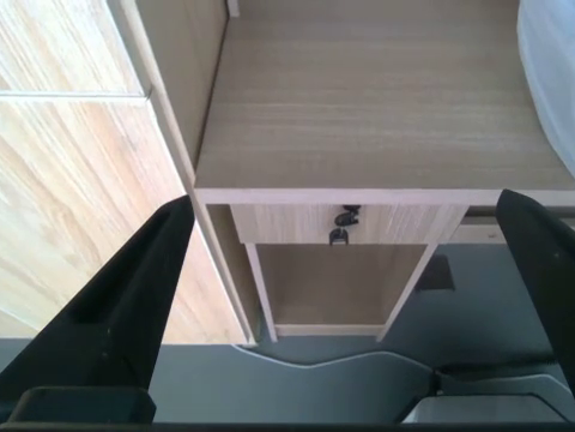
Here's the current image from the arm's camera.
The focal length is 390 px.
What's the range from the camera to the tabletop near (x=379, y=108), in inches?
The tabletop near (x=379, y=108) sits about 19.4in away.
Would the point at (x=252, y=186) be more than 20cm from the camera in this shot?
yes
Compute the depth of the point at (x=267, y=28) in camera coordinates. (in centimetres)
Roughly 59.1cm.
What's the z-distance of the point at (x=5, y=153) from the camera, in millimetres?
It's 410mm away.
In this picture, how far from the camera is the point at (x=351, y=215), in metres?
0.459m.
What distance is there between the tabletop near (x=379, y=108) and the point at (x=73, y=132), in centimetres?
~33.6cm
